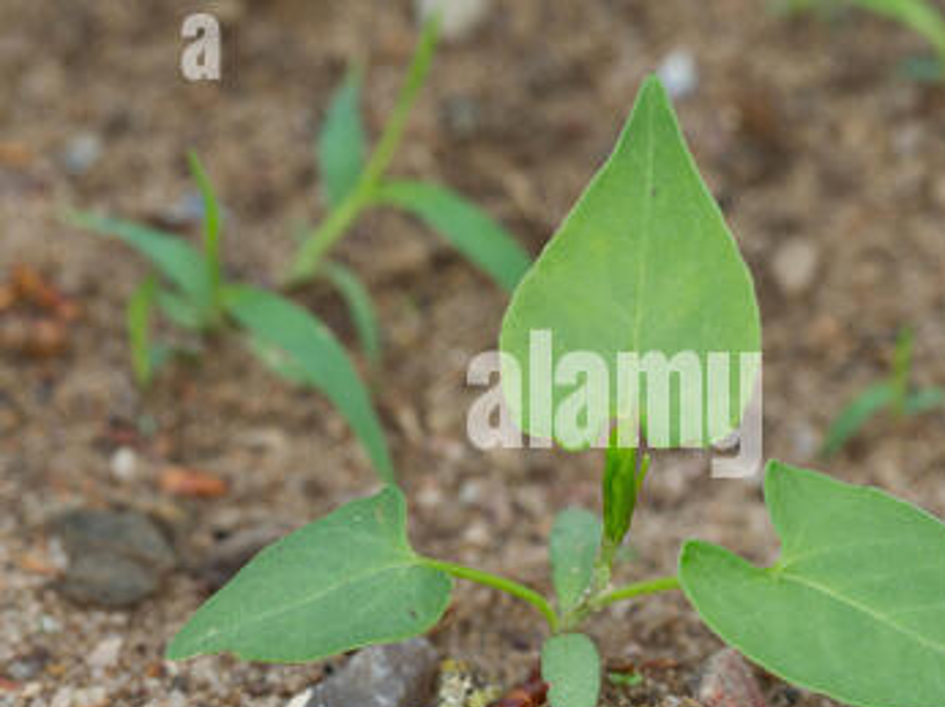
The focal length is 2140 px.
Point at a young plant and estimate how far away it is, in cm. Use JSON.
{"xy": [782, 618], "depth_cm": 14.6}
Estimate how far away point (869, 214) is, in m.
0.232
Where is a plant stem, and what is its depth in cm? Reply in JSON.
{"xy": [372, 165], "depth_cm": 20.4}
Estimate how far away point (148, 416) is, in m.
0.201
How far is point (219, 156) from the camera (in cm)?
23.1
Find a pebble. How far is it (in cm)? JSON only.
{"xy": [356, 700], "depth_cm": 15.9}
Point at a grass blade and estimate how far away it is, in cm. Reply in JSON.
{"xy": [312, 361], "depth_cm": 18.5}
